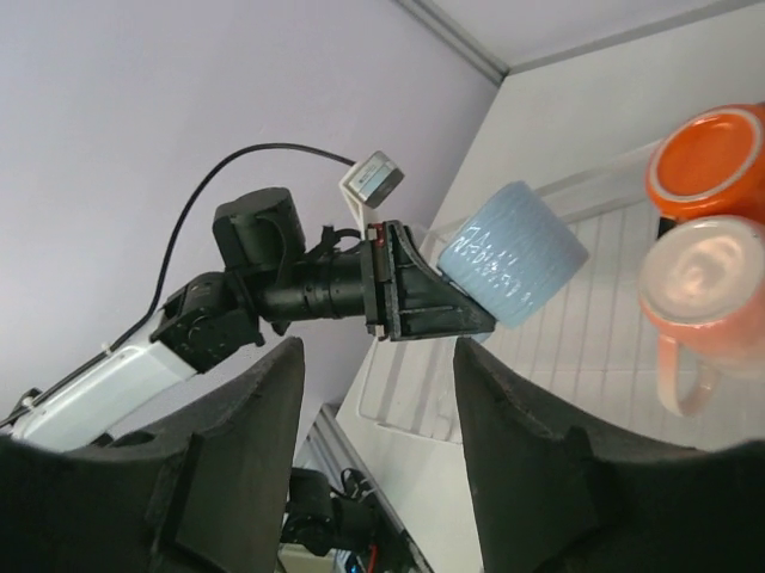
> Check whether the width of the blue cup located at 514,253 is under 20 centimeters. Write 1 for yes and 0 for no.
1
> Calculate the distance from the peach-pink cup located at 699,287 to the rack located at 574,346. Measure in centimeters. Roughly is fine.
23 centimeters
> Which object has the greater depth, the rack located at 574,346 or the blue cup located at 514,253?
the rack
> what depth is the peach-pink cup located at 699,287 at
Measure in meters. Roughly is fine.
0.28 meters
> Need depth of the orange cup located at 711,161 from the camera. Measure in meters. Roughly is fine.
0.31 meters
